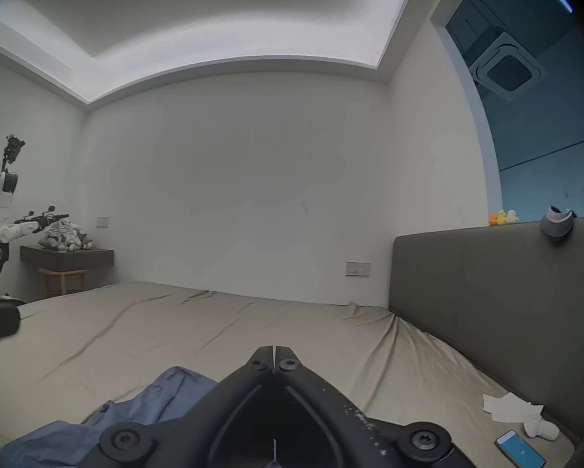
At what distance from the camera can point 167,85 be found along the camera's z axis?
153.8 centimetres

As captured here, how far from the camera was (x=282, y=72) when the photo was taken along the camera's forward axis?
60.36 inches

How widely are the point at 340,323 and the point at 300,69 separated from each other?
1.91 meters

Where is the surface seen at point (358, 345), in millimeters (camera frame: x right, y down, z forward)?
(273, 438, 764)

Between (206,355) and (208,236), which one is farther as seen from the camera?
(208,236)

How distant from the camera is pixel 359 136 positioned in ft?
4.90

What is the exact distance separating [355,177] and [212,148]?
106.9cm

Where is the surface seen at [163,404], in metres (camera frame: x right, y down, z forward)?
(-0.279, 0.367, 0.313)

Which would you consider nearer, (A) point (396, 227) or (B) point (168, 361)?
(B) point (168, 361)

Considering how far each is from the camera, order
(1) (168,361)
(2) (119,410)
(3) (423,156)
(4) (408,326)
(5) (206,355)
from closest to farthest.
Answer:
(2) (119,410) < (1) (168,361) < (5) (206,355) < (4) (408,326) < (3) (423,156)

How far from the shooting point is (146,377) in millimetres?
397

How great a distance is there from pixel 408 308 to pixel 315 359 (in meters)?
0.73

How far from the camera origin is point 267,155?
1490 mm

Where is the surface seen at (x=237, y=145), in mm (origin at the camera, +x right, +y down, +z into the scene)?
(-395, -665, 1496)

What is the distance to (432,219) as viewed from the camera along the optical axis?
1044 millimetres

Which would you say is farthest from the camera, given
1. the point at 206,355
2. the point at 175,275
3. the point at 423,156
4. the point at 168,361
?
the point at 175,275

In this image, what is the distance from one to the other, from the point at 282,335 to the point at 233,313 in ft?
1.11

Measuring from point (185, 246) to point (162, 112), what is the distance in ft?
4.11

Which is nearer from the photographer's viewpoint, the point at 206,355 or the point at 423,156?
the point at 206,355

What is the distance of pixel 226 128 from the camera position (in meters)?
1.50

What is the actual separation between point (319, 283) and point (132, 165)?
183.8 centimetres

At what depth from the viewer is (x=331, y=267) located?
1.44 metres

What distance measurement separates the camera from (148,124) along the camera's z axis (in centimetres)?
151.4
